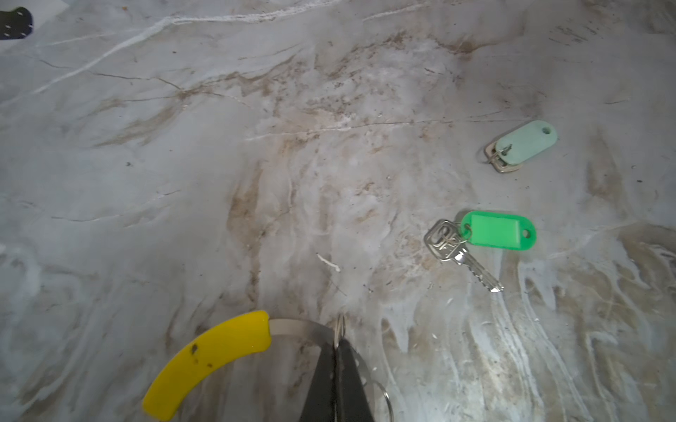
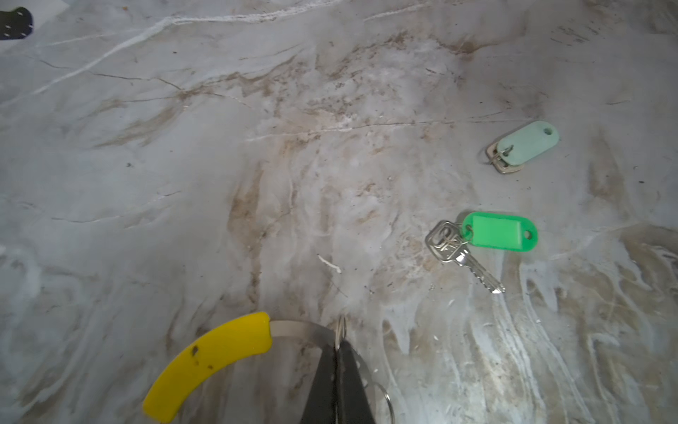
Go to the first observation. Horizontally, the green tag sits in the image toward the right.
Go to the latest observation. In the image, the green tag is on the right.
